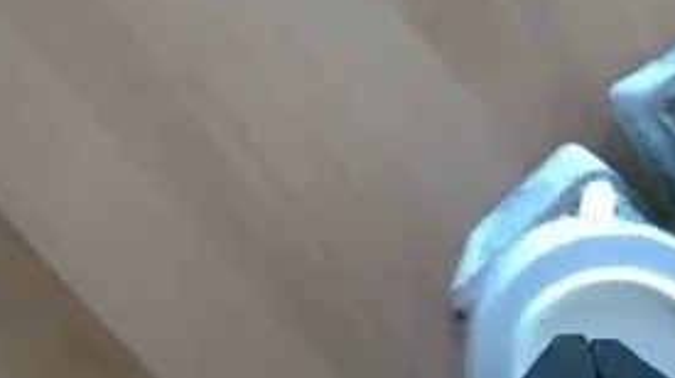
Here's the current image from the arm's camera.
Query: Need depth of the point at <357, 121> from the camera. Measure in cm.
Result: Maybe 22.4 cm.
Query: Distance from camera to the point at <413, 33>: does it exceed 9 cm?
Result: yes
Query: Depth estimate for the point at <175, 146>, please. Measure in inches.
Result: 9.3 in.
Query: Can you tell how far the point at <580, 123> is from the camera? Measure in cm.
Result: Around 21.0 cm.
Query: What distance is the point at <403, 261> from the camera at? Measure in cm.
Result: I'd estimate 22.6 cm.
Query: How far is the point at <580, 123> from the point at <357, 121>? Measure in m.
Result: They're about 0.061 m apart.
